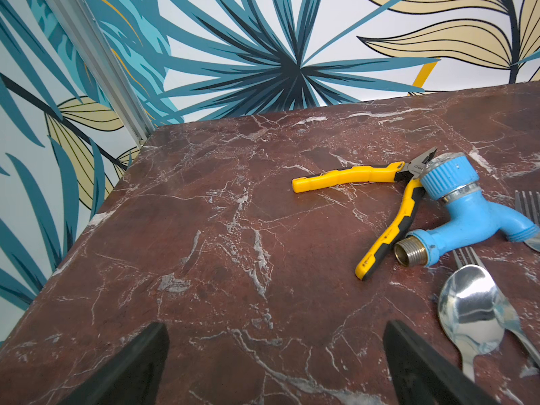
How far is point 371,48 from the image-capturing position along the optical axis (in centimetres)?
35.0

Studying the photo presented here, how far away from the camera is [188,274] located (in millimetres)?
216

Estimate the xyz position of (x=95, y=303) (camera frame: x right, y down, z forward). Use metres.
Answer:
(-0.161, 0.087, 0.213)

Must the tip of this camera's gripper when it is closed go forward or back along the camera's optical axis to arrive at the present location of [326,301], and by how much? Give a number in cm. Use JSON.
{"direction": "forward", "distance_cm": 8.4}

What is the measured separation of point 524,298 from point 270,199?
22.0 centimetres

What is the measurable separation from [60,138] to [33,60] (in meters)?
0.09

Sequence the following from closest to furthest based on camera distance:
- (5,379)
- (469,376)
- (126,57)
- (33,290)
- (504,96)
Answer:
(469,376) < (5,379) < (33,290) < (504,96) < (126,57)

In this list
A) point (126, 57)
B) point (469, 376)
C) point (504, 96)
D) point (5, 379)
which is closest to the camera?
point (469, 376)

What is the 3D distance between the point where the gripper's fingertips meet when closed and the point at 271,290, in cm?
10.0

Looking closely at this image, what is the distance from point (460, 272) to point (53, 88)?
19.59 inches

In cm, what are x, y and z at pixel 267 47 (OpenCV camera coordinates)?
(-0.4, -23.1, 35.9)

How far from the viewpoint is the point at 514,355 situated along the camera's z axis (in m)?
0.14

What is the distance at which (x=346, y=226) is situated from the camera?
0.22m

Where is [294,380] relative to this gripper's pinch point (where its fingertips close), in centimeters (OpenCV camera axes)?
(1.4, 6.1, 5.6)

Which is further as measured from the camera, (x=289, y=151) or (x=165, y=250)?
(x=289, y=151)

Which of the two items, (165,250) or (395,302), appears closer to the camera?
(395,302)

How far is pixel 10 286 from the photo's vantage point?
26.2 centimetres

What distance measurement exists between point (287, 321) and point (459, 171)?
17.9 centimetres

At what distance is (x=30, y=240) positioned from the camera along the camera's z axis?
282 millimetres

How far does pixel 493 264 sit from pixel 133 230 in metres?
0.35

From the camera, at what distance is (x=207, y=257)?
225 millimetres

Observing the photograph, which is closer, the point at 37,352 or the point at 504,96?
the point at 37,352

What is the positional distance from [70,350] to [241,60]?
0.40 metres

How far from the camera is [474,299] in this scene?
0.15m

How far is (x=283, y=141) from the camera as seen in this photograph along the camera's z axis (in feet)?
1.10

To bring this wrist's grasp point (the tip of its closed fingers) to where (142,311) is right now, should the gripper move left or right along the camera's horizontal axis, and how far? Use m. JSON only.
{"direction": "left", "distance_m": 0.113}

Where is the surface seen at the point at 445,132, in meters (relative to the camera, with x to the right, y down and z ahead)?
(0.230, -0.086, 0.291)
